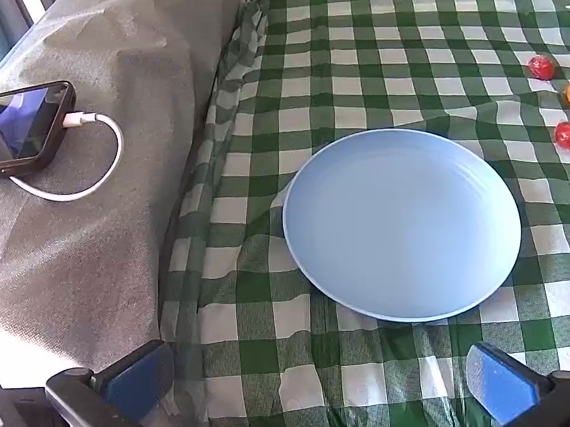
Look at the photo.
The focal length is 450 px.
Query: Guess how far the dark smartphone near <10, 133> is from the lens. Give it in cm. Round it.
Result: Depth: 24 cm.
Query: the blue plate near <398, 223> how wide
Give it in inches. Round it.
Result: It measures about 8 in.
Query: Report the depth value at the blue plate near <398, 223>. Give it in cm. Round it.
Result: About 39 cm from the camera.
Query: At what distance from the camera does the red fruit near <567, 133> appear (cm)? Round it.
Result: 42 cm or so.
